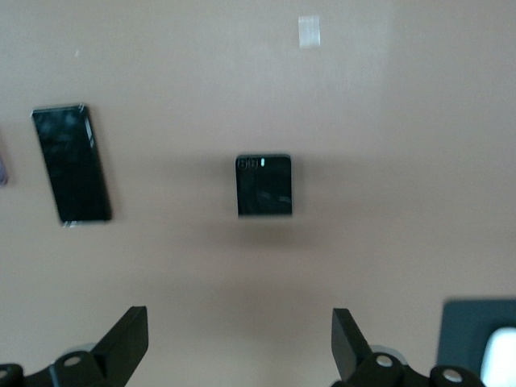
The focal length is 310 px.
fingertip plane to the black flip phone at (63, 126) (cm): 24.5
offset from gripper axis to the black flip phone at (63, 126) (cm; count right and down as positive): -24.3, -13.1
